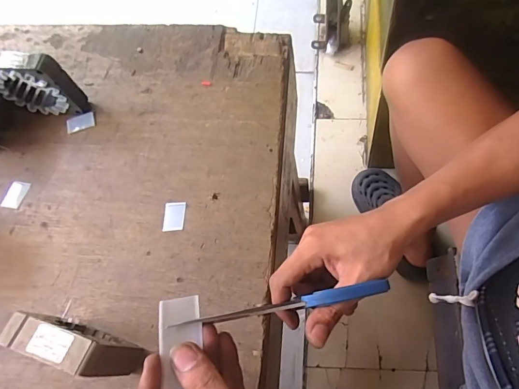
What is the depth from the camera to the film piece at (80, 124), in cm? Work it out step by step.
Edges: (66, 127), (95, 118)
Real size across the line of sight ≈ 3.4 cm
Size in the image = sqrt((95 - 66)^2 + (127 - 118)^2) = 30 px
Focal length ≈ 380 px
Depth = focal length * real size / size in the image = 380 * 3.4 / 30 = 43.1 cm
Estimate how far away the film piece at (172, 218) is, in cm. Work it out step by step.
Edges: (176, 202), (172, 231)
Real size across the line of sight ≈ 2.9 cm
Size in the image = sqrt((176 - 172)^2 + (231 - 202)^2) = 29 px
Depth = focal length * real size / size in the image = 380 * 2.9 / 29 = 38.0 cm
